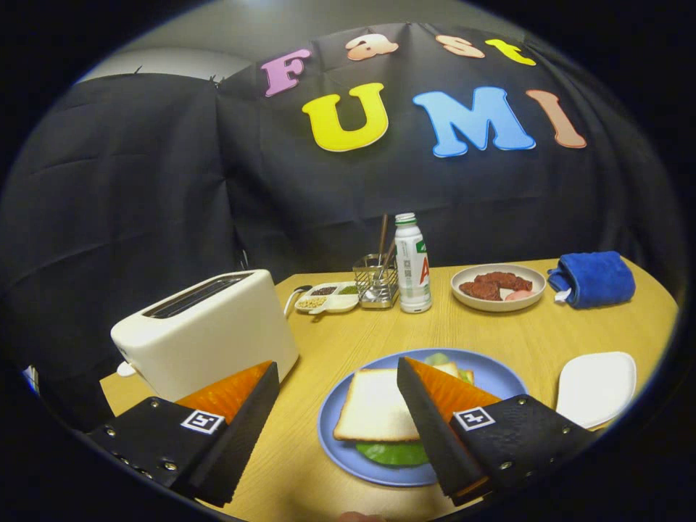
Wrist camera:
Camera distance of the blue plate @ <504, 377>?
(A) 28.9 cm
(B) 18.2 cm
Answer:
B
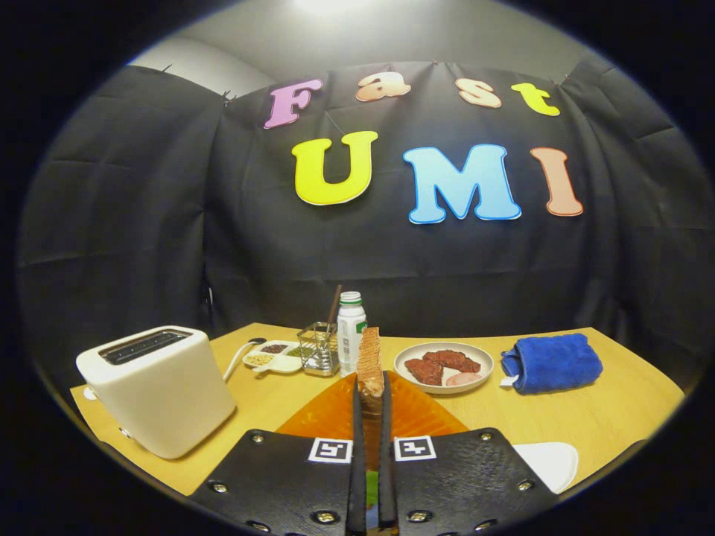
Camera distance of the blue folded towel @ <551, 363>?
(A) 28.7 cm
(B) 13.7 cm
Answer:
A
